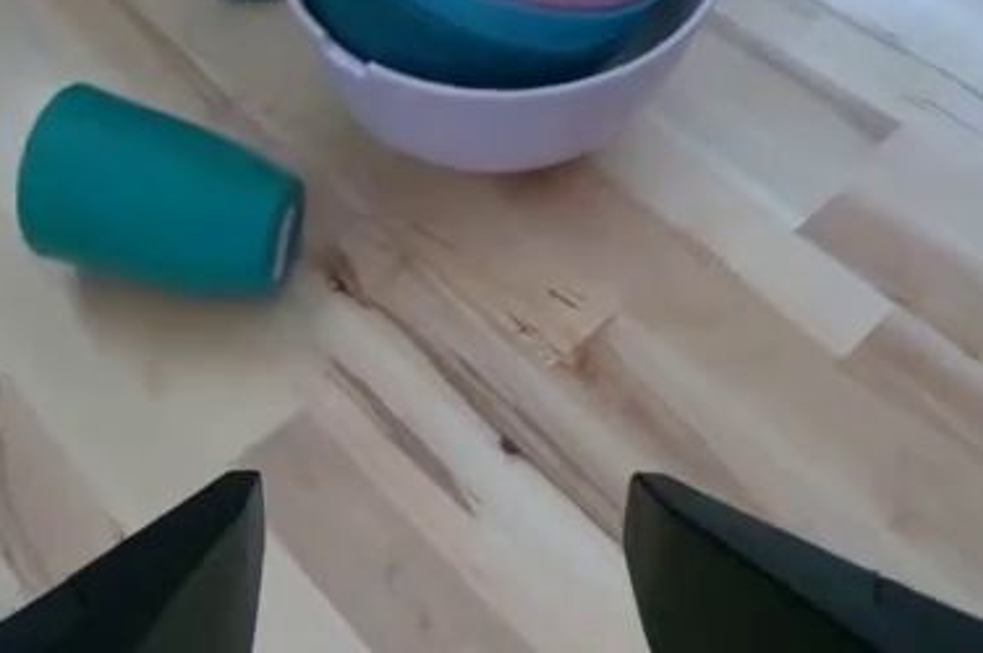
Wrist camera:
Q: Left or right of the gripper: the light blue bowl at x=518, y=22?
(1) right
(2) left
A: (1) right
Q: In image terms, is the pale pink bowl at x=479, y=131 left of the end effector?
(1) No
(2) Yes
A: (1) No
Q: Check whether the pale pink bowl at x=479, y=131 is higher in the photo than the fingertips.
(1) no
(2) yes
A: (2) yes
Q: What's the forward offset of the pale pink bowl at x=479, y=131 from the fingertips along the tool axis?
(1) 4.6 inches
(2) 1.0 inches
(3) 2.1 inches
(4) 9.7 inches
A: (4) 9.7 inches
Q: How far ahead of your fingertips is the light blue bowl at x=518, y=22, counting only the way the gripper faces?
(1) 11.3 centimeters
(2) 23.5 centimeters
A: (2) 23.5 centimeters
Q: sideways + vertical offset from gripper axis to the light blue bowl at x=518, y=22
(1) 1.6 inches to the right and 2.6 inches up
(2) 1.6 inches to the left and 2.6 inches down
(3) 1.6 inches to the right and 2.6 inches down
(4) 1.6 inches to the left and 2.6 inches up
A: (1) 1.6 inches to the right and 2.6 inches up
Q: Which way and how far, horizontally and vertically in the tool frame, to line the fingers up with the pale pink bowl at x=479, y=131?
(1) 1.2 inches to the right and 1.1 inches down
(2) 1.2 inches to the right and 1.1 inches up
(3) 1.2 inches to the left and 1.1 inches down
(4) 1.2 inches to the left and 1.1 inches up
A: (2) 1.2 inches to the right and 1.1 inches up
